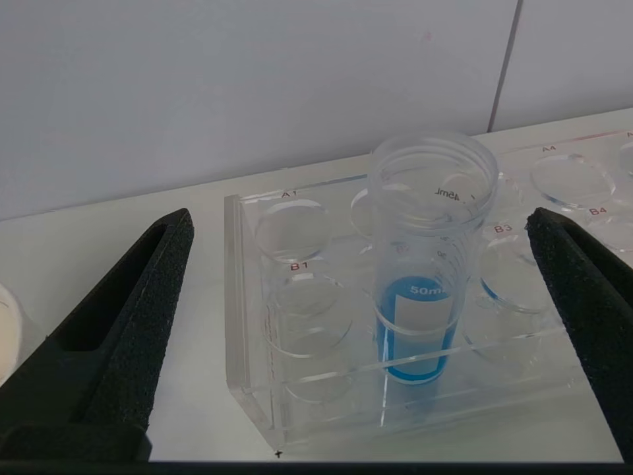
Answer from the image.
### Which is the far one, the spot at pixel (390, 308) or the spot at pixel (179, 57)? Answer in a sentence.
The spot at pixel (179, 57) is the farther one.

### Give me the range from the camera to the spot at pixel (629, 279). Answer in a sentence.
The camera is 8.6cm from the spot at pixel (629, 279).

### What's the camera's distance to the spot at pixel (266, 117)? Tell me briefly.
27.2cm from the camera.

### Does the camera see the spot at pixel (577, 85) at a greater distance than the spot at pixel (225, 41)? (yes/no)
yes

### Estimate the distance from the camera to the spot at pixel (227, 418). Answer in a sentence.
It's 20.9cm away.

